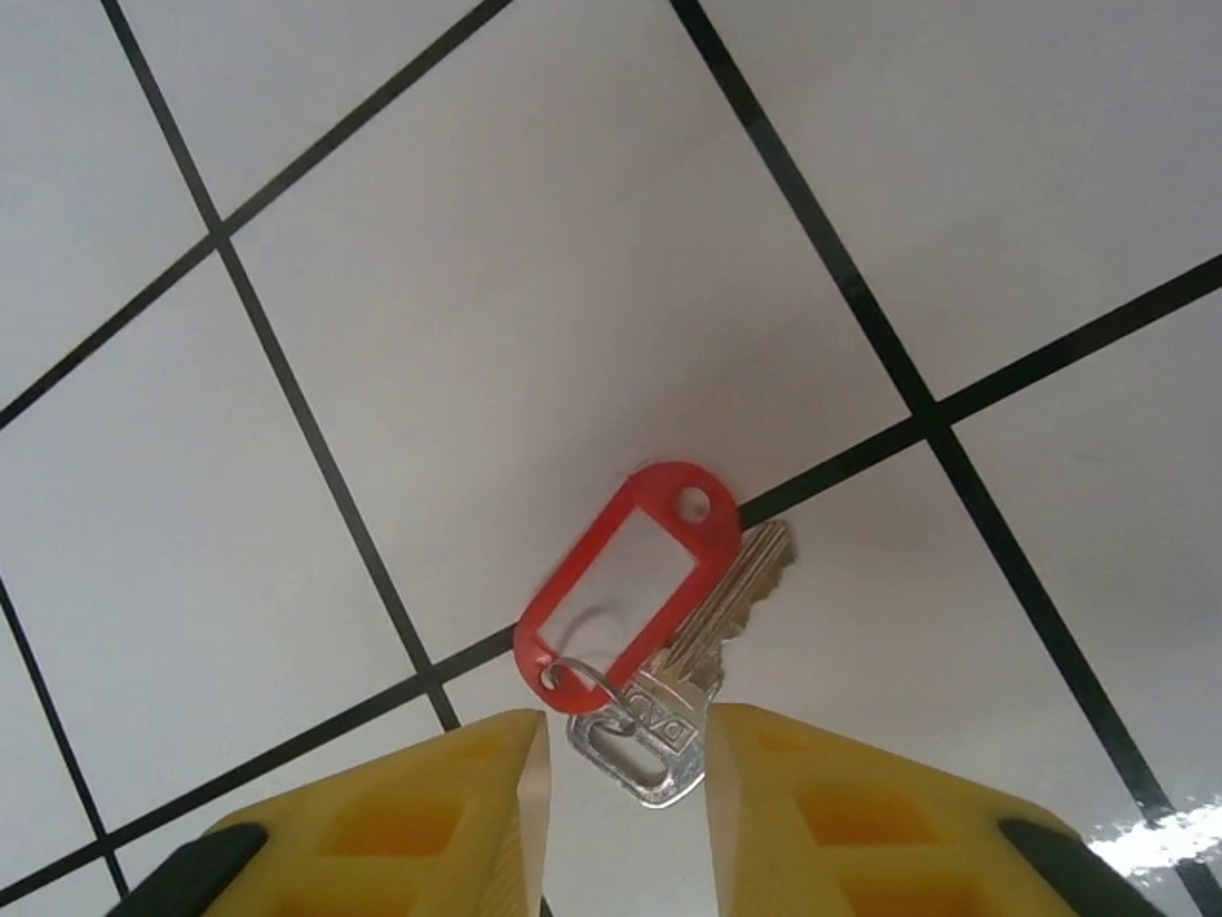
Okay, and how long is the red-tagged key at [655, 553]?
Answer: 5.0 centimetres
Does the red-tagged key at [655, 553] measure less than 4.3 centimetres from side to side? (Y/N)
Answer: Y
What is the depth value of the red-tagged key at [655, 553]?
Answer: 12.8 centimetres
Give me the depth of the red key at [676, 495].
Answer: 12.6 centimetres
